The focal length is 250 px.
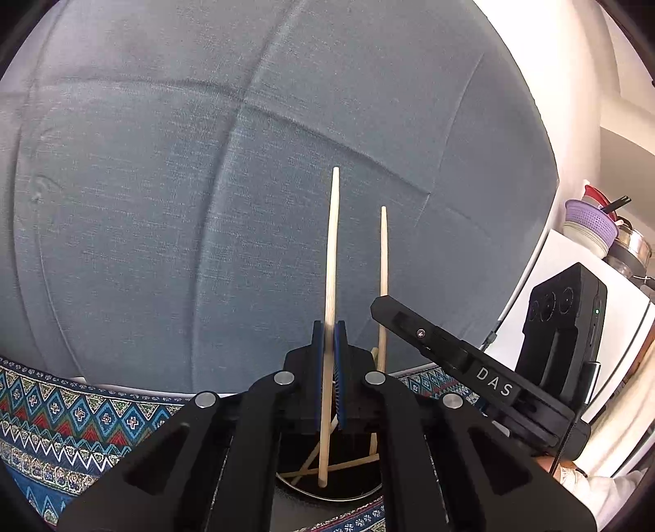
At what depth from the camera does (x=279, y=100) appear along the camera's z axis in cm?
14.7

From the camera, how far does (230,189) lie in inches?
6.50

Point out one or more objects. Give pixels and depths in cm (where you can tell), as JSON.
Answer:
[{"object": "dark round holder", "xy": [331, 487]}, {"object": "wooden chopstick", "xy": [331, 253]}, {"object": "blue patterned cloth", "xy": [61, 422]}, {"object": "grey-blue fabric backdrop", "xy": [204, 183], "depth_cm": 15.4}]

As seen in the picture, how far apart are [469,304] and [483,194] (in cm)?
24.2

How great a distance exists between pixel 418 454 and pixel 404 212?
234 mm

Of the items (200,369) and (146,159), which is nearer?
(146,159)

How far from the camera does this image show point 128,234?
0.469ft

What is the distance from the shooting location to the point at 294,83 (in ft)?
0.476

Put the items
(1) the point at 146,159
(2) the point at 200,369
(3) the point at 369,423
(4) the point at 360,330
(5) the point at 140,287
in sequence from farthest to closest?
(4) the point at 360,330 > (2) the point at 200,369 > (5) the point at 140,287 > (1) the point at 146,159 > (3) the point at 369,423

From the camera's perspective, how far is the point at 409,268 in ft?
0.976

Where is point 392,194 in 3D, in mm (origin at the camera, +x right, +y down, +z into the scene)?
(64, -70, 231)

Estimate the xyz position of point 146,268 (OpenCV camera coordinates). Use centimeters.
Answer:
(-14.1, 0.1, 16.2)

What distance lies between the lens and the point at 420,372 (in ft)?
1.613

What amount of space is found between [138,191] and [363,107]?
0.602 feet

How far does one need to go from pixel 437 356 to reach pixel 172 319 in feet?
0.694

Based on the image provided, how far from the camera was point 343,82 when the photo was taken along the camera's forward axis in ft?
0.520

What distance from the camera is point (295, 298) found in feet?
0.793

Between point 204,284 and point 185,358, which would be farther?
point 185,358
